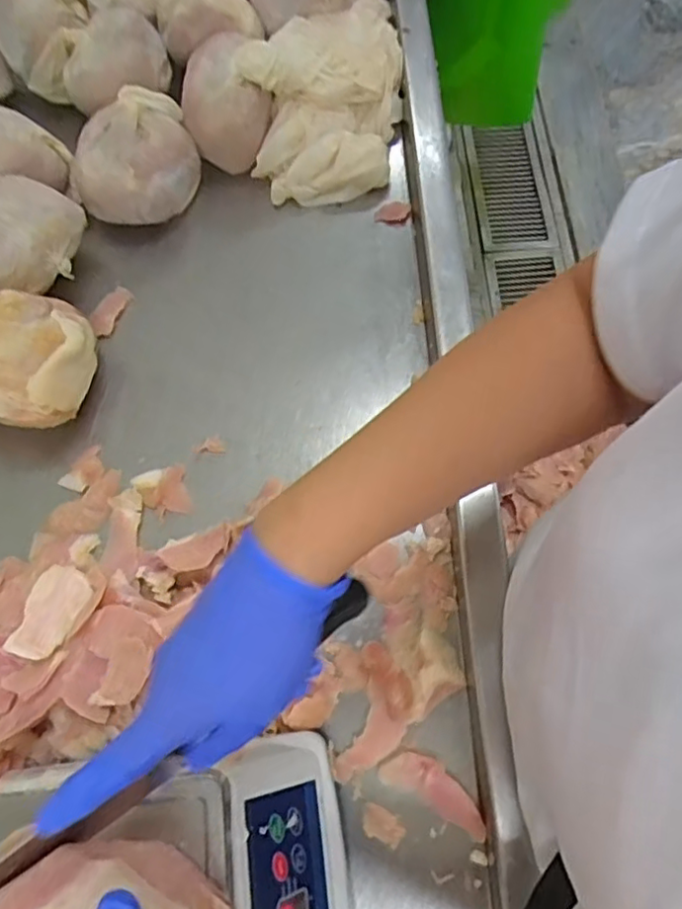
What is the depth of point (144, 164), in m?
0.647
